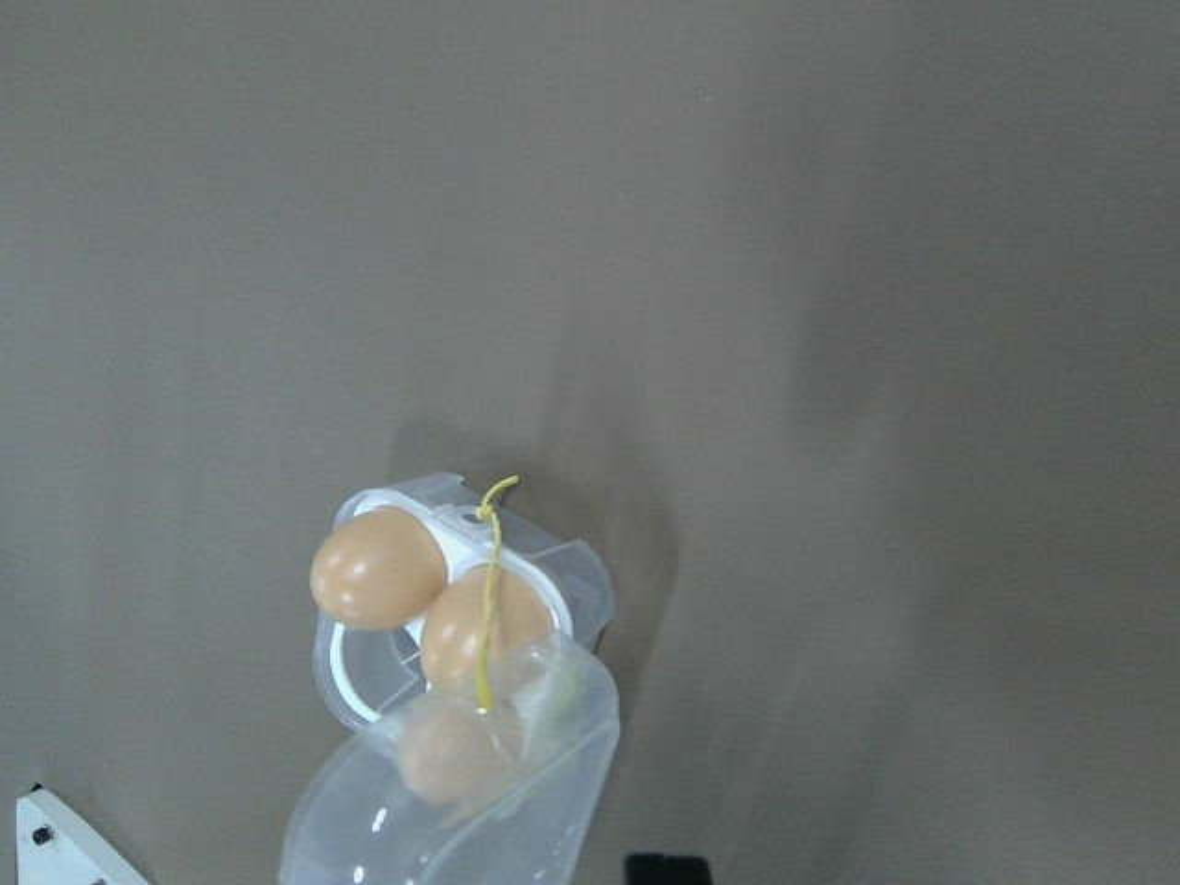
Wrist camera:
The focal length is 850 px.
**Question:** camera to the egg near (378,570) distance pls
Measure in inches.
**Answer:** 11.1

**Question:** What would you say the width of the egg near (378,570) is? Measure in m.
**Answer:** 0.044

